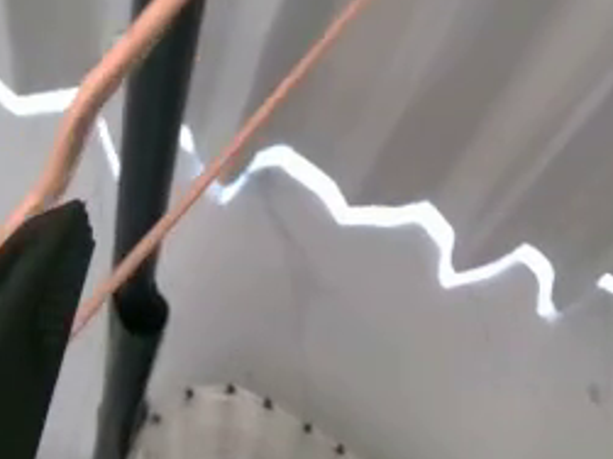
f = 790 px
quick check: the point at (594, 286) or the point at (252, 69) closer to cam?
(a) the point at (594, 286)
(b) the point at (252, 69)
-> b
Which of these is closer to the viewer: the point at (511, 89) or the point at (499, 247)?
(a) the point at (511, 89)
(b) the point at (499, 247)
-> a
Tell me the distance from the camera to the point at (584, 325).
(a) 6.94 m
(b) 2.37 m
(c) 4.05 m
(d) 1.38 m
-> d
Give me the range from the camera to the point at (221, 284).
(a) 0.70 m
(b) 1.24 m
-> b
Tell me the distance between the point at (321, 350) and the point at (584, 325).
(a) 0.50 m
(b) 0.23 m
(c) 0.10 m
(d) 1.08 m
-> a
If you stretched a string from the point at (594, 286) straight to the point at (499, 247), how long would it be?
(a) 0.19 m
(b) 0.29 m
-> a
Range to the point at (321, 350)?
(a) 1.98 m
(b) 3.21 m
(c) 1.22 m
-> c
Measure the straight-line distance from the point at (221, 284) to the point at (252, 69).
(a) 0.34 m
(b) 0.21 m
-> a
